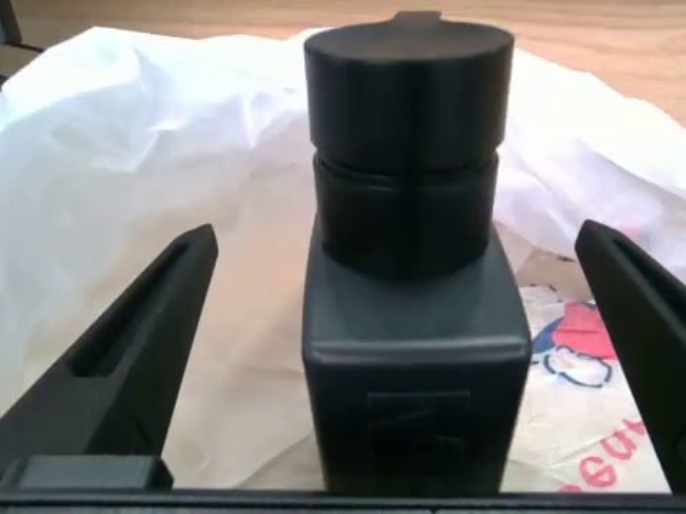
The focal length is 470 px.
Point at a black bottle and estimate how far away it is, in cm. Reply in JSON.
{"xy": [416, 330], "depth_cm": 6.4}
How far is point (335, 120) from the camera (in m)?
0.062
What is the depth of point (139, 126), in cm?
11.6
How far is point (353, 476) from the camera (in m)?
0.077
